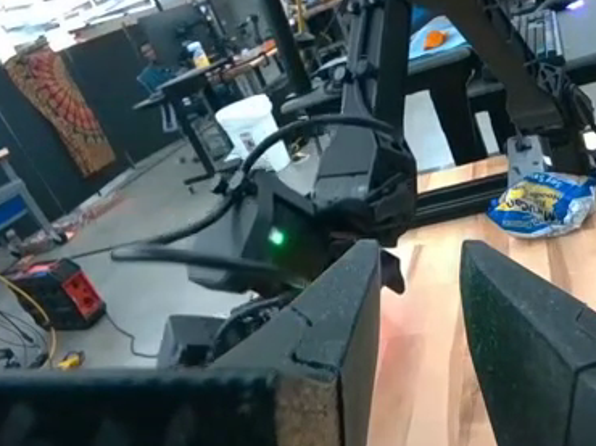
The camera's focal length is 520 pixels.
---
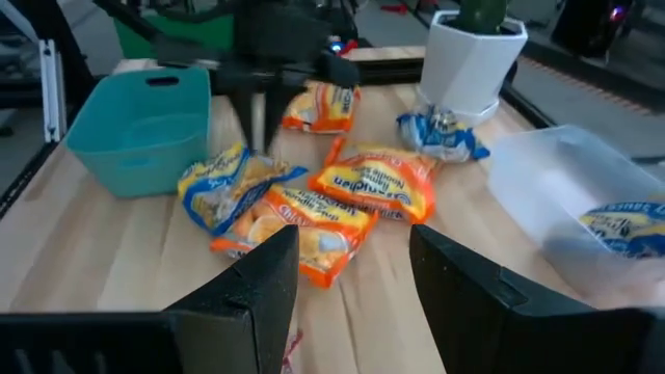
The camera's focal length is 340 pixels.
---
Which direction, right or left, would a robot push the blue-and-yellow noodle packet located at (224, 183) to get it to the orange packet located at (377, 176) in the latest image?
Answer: right
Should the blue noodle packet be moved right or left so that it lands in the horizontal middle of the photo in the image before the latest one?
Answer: left
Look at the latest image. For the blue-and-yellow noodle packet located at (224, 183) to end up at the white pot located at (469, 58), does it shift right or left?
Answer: right
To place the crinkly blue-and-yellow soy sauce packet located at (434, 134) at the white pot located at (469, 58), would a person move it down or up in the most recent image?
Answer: up
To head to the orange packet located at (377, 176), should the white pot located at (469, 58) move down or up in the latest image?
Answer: down
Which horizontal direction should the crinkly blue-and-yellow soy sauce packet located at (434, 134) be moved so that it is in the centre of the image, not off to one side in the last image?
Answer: left
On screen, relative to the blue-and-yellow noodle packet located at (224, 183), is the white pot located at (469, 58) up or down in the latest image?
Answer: up
